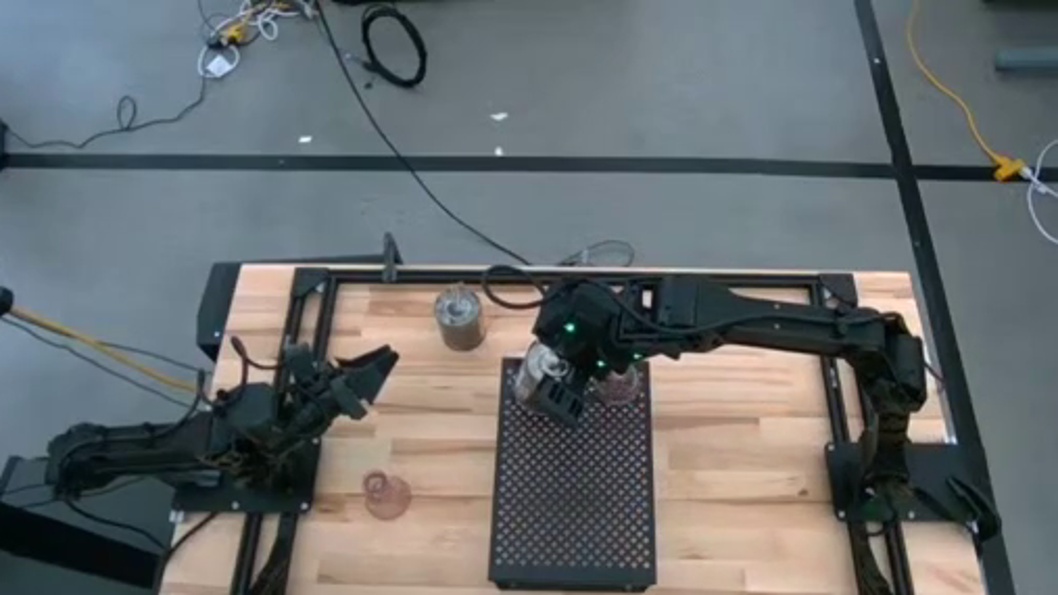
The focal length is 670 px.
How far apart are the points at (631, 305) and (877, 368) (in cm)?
25.5
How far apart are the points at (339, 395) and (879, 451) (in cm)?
69.9
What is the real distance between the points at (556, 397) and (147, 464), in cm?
58.8
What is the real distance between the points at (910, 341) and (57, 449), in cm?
108.3
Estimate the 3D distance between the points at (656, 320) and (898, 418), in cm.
33.9
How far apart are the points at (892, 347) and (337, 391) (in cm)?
63.7
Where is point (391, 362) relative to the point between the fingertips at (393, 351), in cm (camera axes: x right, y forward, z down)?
0.6, -3.4, 1.5
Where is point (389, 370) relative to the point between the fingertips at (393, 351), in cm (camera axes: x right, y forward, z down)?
0.3, -3.6, 2.6
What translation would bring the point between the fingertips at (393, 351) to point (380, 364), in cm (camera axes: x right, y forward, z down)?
-0.6, -4.3, 1.8
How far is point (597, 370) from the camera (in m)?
0.780
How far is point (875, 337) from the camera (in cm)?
64.6
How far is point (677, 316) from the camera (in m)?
0.644
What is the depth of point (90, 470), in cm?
88.5
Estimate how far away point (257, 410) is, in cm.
78.5
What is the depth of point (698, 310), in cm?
64.9
